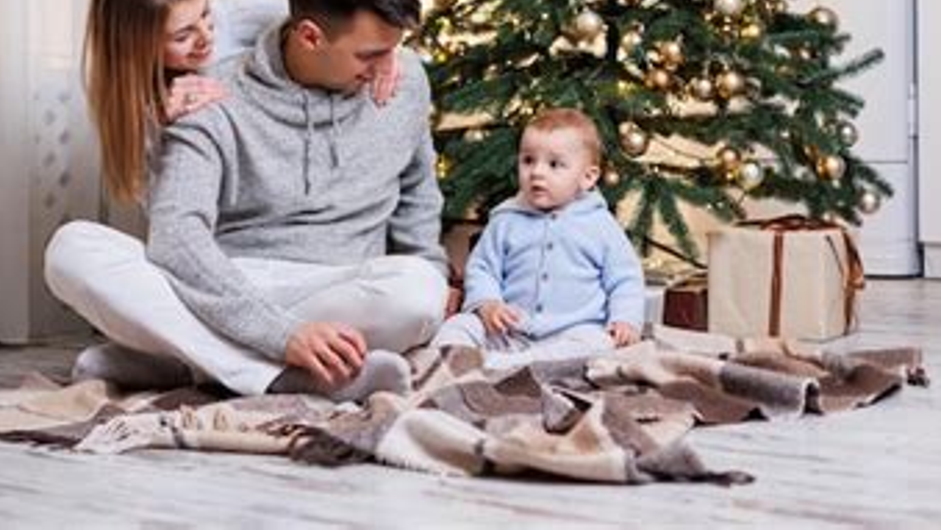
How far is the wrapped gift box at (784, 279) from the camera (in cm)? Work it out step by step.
Opposite edges: (706, 279), (864, 279)
Actual size ≈ 30.3 cm
Apparent size = 864 - 706 = 158 px
Focal length ≈ 1980 px
Depth = focal length · actual size / apparent size = 1980 · 30.3 / 158 = 379.7 cm
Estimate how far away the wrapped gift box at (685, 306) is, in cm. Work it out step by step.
Opposite edges: (697, 273), (697, 331)
Actual size ≈ 11.3 cm
Apparent size = 331 - 273 = 58 px
Depth = focal length · actual size / apparent size = 1980 · 11.3 / 58 = 385.8 cm
